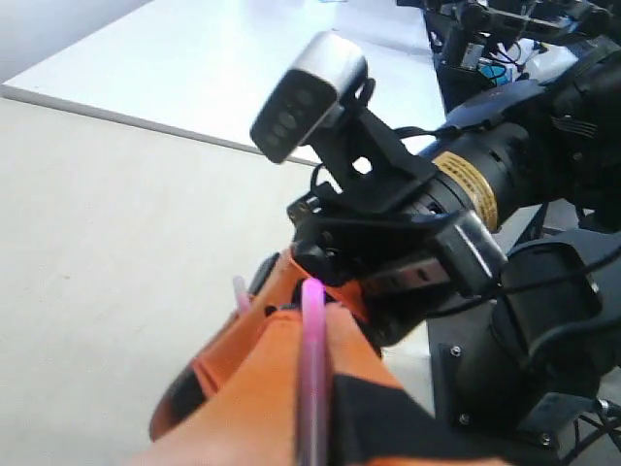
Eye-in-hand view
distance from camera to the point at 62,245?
In this image, the depth of the point at 62,245 is roughly 19.6 in.

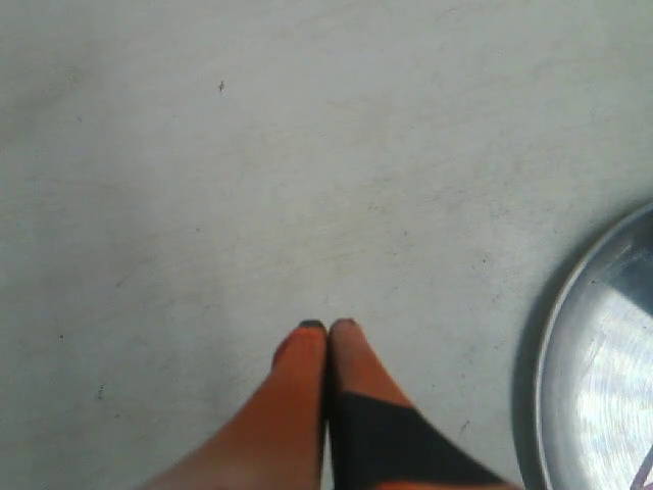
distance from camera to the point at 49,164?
In this image, the depth of the point at 49,164 is roughly 12.2 in.

